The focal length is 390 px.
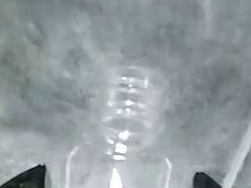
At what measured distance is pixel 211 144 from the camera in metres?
0.15

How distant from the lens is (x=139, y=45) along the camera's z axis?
4.98 inches

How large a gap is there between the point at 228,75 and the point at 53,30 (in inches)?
2.39

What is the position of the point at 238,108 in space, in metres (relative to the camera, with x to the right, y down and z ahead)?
(0.040, 0.005, 0.143)

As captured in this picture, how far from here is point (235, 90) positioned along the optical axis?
0.458 feet

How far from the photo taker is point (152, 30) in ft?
0.41

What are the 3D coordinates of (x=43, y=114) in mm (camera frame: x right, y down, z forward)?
(-28, 7, 133)

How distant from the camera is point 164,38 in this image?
0.13m

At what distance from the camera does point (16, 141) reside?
136 mm

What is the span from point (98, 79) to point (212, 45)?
0.126 ft

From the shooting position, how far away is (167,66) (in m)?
0.13

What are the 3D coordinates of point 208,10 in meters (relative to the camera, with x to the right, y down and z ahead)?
(0.025, -0.025, 0.125)

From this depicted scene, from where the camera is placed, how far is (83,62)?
0.415 feet

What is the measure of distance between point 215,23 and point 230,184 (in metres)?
0.07

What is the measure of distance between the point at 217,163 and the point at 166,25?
5.9 cm

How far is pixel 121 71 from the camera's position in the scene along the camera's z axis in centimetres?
13.0

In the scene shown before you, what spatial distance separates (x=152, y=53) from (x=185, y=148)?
40mm

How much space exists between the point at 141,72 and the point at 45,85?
0.107ft
